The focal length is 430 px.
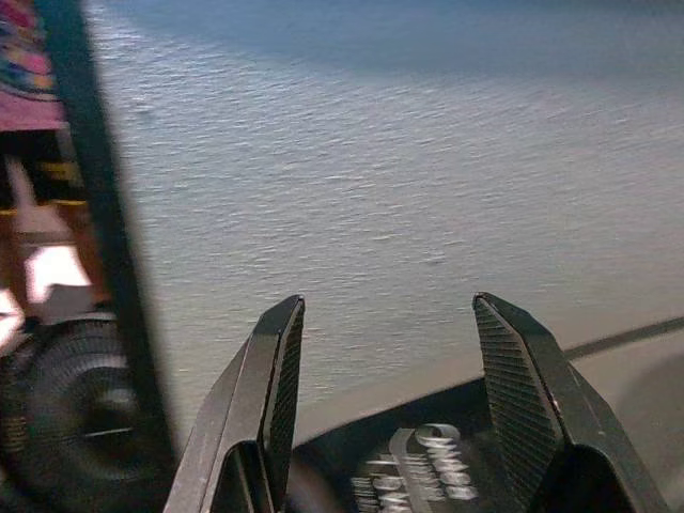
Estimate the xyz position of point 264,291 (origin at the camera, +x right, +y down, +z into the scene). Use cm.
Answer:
(-5.6, 2.8, 31.3)

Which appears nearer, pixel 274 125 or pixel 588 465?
pixel 588 465

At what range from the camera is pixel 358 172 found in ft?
0.95

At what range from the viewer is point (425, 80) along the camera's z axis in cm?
28.1

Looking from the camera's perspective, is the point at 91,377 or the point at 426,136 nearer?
the point at 426,136

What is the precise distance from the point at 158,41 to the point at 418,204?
194 millimetres

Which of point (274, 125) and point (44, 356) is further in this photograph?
point (44, 356)

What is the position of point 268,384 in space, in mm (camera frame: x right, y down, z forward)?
(-13, 23, 78)

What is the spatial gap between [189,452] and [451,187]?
286 mm

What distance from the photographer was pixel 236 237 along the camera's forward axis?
11.45 inches

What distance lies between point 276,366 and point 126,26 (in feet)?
0.73

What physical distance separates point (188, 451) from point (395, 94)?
0.832 ft

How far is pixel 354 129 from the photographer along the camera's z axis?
0.28m

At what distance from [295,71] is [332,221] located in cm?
10.1

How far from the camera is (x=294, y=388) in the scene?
91mm

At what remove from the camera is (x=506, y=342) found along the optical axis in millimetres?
92

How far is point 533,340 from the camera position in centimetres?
8.5

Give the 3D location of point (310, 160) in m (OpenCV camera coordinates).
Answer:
(-0.021, -0.059, 0.277)

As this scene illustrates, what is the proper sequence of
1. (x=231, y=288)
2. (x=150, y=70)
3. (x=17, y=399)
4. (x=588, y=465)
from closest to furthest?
1. (x=588, y=465)
2. (x=150, y=70)
3. (x=231, y=288)
4. (x=17, y=399)

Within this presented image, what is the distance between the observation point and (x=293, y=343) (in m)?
0.09

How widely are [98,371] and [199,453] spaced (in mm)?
654

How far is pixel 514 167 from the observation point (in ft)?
1.08

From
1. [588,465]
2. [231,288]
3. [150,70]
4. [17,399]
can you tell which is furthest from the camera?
[17,399]
